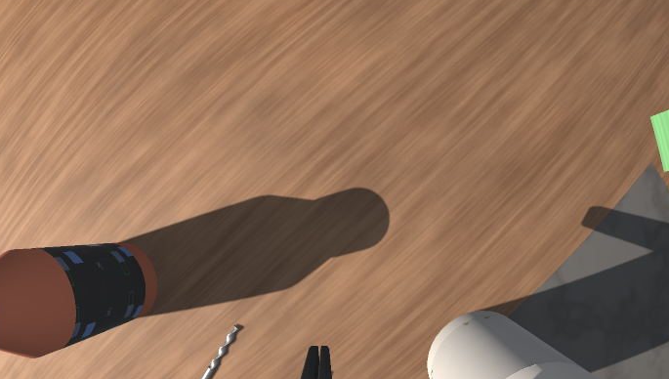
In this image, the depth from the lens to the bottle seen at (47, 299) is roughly 14.1 cm.
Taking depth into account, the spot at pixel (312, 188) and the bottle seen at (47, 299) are 15.1 cm apart.
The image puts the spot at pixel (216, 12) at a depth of 24.8 cm.
